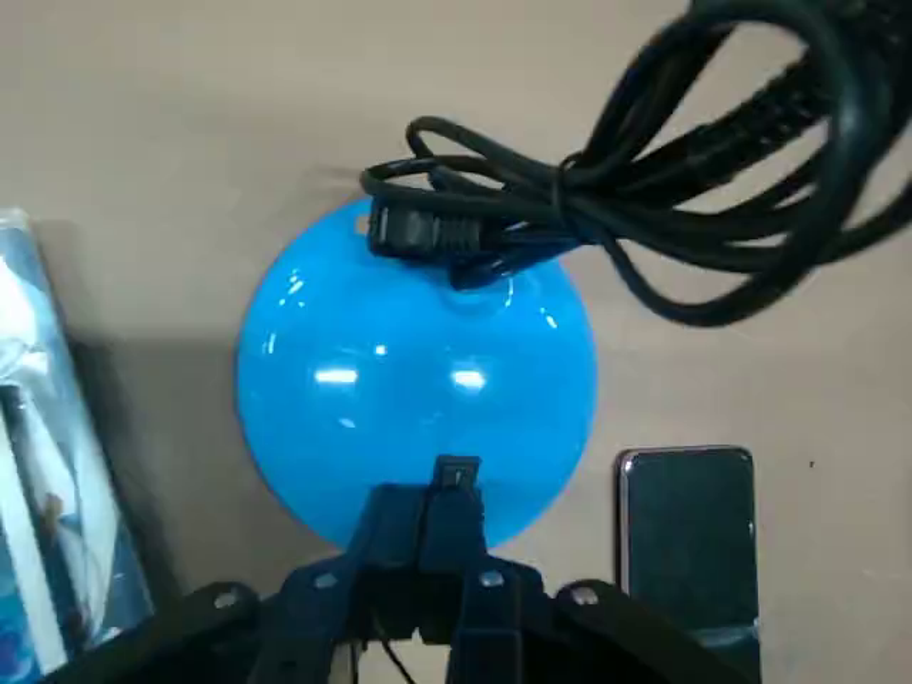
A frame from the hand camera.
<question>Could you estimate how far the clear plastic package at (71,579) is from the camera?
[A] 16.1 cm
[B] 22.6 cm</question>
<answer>A</answer>
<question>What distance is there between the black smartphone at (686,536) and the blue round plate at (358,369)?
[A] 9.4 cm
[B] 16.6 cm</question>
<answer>B</answer>
